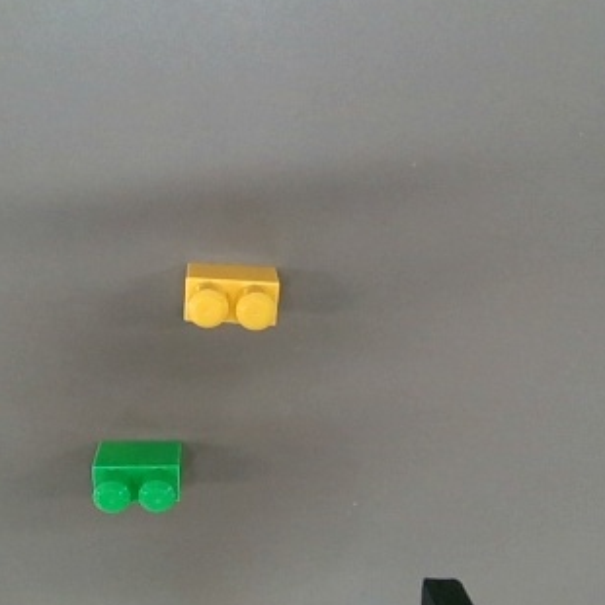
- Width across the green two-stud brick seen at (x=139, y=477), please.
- I'd estimate 6.3cm.
